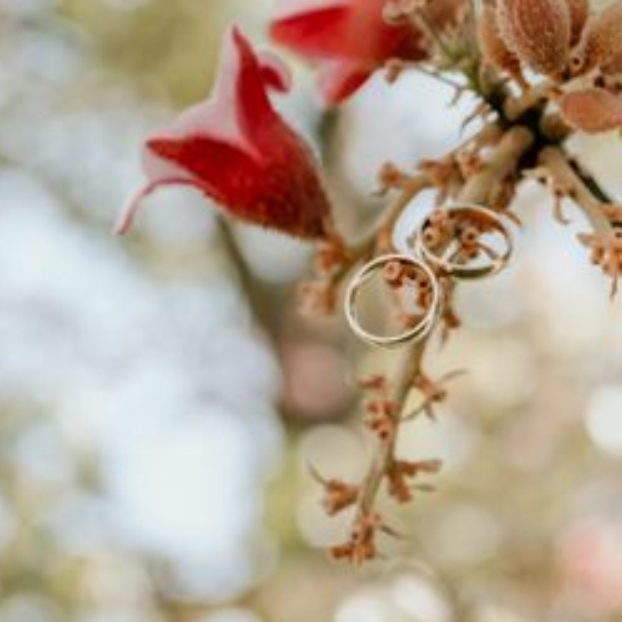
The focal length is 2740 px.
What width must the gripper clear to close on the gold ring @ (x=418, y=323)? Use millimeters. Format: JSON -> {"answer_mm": 19}
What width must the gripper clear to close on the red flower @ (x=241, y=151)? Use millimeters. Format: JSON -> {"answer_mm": 38}
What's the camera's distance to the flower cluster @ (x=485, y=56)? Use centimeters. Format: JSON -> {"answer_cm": 54.4}
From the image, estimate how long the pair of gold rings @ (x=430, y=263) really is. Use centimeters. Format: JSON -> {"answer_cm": 3.7}
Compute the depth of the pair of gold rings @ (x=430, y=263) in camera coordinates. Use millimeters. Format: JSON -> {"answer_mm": 535}
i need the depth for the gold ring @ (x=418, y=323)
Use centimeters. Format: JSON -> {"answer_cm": 54.1}
